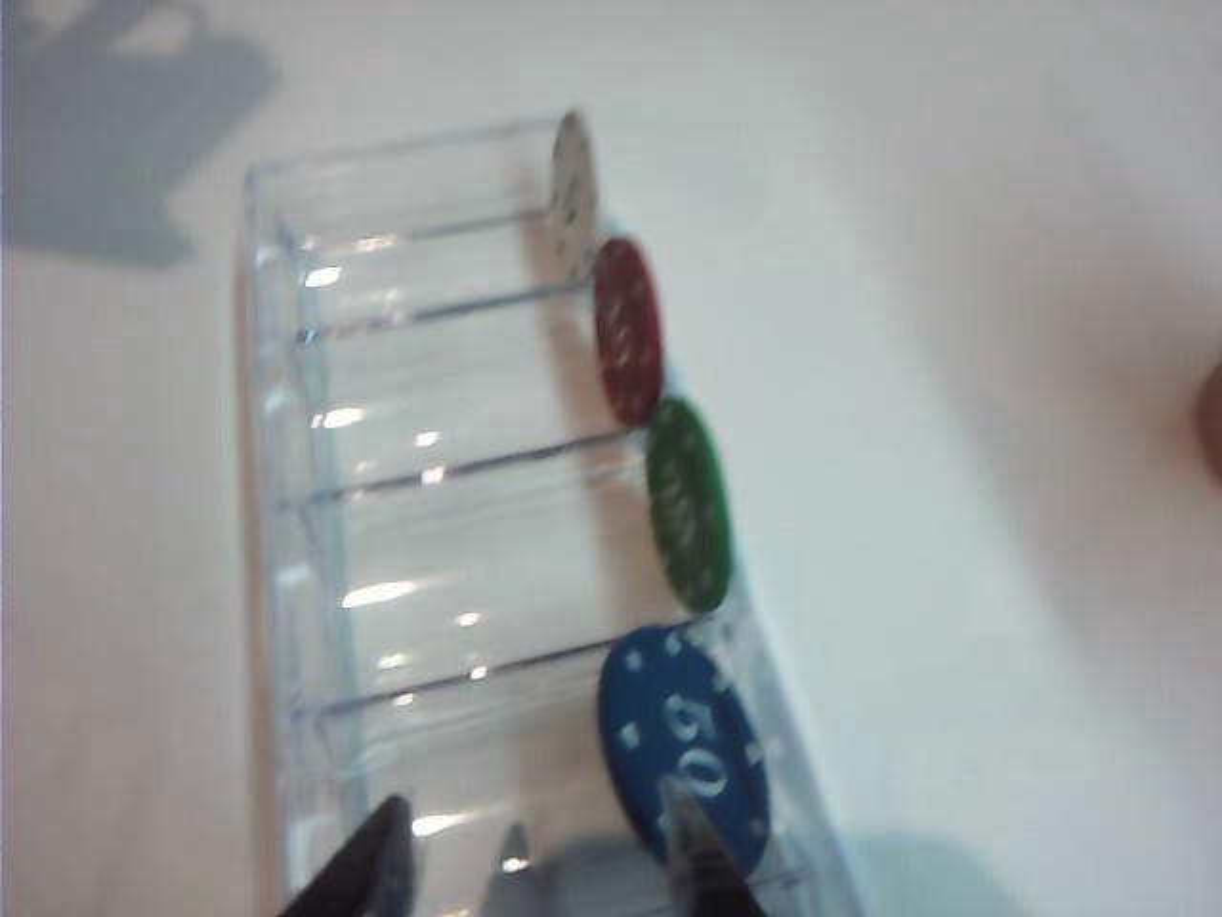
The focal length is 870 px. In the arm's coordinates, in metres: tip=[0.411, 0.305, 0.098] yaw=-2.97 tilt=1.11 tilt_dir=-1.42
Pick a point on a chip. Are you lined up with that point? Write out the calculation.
Chip: at (682, 747)
Spot straight below the gripper: (552, 860)
Offset right in the picture ≈ 0.017 m
Offset up in the picture ≈ 0.011 m
Picture right, in the arm's axes = (cos(yaw), sin(yaw)) = (cos(-2.97), sin(-2.97)) = (-0.985, -0.171)
Picture up, in the arm's axes = (-sin(yaw), cos(yaw)) = (0.171, -0.985)
Move = offset right × picture right + offset up × picture up = 0.017 × (-0.985, -0.171) + 0.011 × (0.171, -0.985) = (-0.015, -0.014) m
Target = tip + move = (0.411, 0.305) + (-0.015, -0.014) = (0.396, 0.291) m
Distance to move = √((-0.015)² + (-0.014)²) = 0.021 m
Lined up (within 0.02 m)? 0.021 ≥ 0.02, so no
